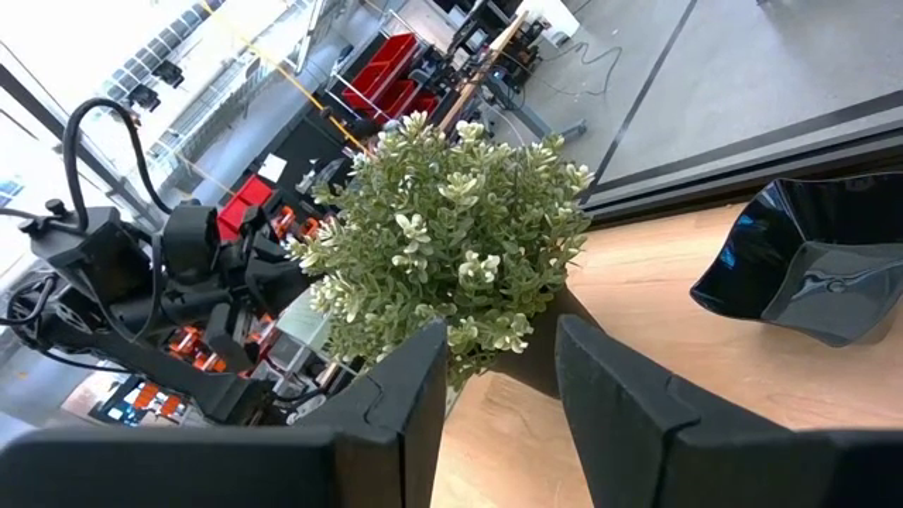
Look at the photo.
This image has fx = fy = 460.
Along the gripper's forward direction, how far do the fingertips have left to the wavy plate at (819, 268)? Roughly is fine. roughly 0.13 metres
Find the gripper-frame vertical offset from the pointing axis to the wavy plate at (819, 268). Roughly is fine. down: 0.04 metres
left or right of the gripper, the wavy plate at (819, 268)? right
